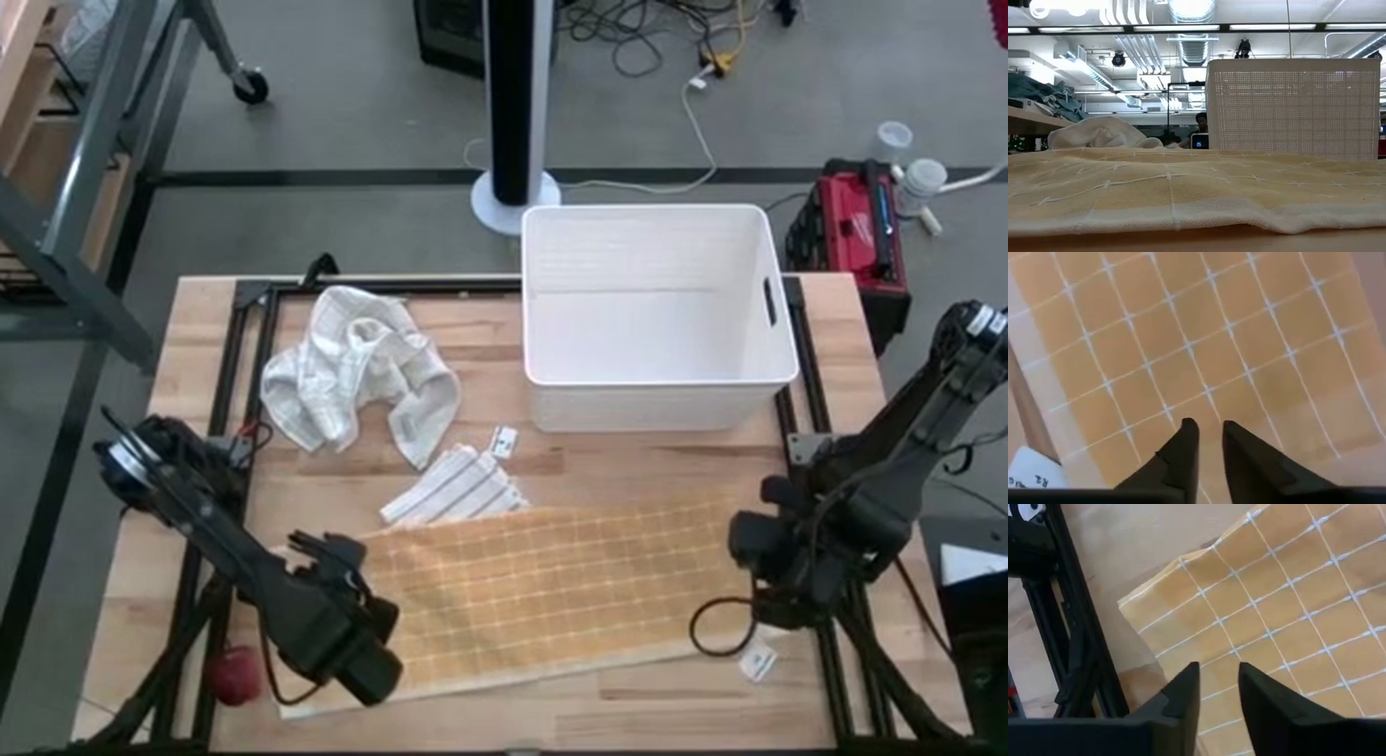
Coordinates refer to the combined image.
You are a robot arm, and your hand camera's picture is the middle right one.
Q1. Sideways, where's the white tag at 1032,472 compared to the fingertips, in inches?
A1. left 5.0

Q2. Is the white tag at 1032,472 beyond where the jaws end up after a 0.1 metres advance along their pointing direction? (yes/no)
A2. No.

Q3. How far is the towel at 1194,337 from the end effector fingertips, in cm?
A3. 9.4

